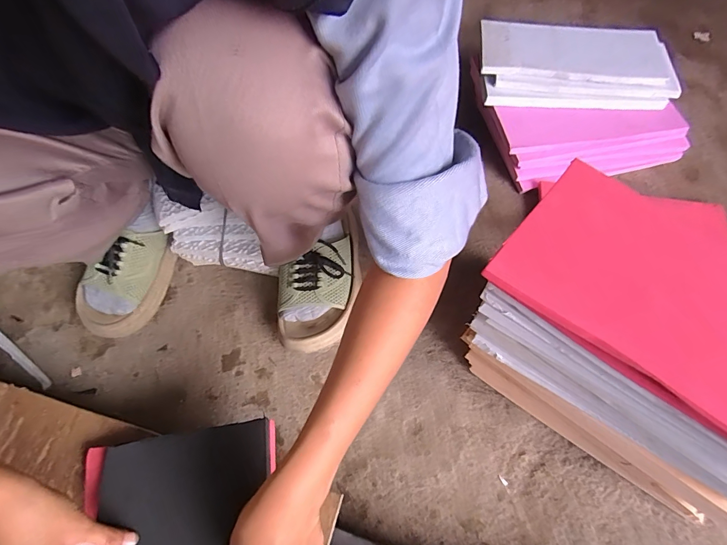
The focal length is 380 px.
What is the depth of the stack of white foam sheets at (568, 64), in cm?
61.5
